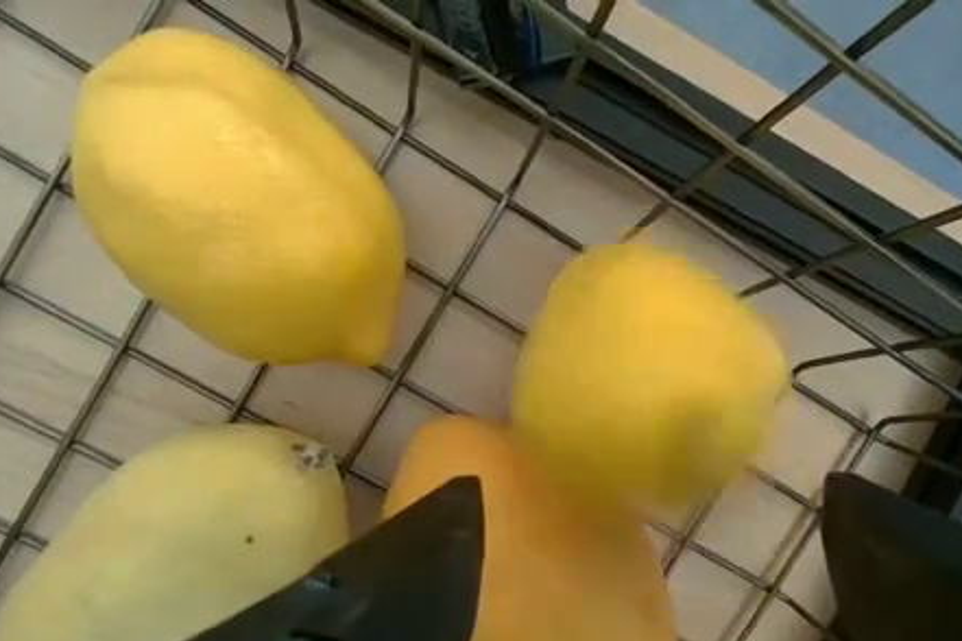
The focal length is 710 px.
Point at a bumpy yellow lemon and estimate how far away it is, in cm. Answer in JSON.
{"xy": [241, 214], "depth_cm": 11.7}
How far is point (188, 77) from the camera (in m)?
0.118
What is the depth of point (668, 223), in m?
0.176
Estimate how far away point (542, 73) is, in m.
0.144
